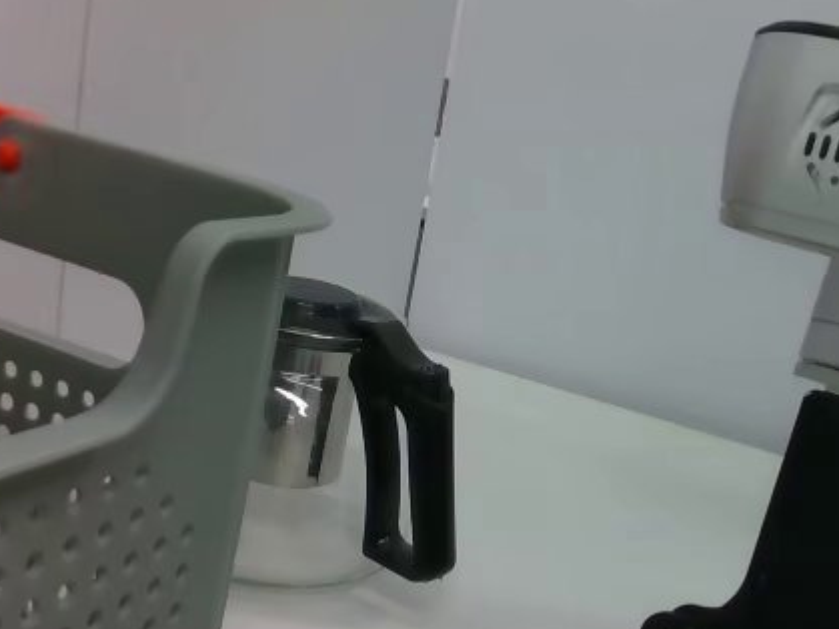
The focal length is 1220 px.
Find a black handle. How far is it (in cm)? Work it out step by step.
Pixel: (393, 375)
Edges: (397, 319), (415, 579)
Apparent size = √((415 − 397)² + (579 − 319)²) = 261 px
Actual size ≈ 10.9 cm
Depth = focal length × actual size ÷ apparent size = 1220 × 10.9 ÷ 261 = 51.0 cm
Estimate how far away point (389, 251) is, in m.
0.924
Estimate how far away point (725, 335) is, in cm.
89.1
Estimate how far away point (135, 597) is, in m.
0.269
